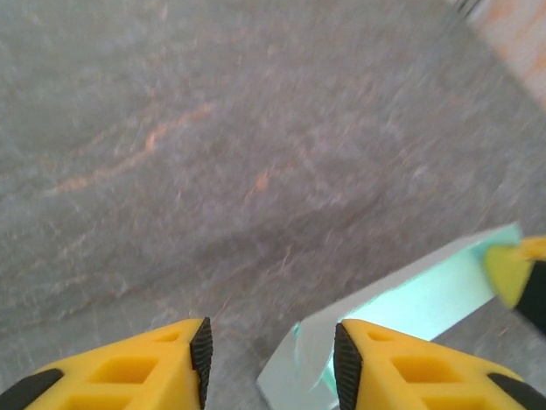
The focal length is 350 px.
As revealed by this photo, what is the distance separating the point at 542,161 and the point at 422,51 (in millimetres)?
251

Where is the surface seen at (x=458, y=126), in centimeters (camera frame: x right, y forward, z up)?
(26.6, 49.3, 11.2)

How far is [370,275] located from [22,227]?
0.30 metres

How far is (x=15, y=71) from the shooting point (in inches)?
12.67

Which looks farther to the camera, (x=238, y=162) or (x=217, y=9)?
(x=217, y=9)

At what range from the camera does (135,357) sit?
7.0 cm

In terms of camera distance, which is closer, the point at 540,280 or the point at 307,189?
the point at 540,280

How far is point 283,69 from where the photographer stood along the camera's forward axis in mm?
438

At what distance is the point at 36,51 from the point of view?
0.34 meters

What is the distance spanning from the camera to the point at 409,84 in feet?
1.67

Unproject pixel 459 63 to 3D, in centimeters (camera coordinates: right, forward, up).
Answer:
(31.7, 58.5, 24.0)

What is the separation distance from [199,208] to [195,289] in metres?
0.07

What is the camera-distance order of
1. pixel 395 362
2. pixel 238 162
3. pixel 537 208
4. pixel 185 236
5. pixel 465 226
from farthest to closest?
pixel 537 208
pixel 465 226
pixel 238 162
pixel 185 236
pixel 395 362

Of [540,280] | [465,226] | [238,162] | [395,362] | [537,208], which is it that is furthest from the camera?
[537,208]

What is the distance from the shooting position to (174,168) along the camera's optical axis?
32.2 centimetres

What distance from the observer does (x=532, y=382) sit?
32.4 cm

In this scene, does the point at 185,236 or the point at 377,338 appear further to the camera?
the point at 185,236

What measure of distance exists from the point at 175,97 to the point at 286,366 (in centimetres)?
28.5

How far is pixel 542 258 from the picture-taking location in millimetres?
195

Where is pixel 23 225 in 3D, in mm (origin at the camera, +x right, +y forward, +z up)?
(-191, 258, -16)

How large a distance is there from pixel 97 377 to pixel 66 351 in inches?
8.19

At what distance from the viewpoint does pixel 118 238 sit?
275mm

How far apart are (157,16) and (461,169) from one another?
16.89 inches
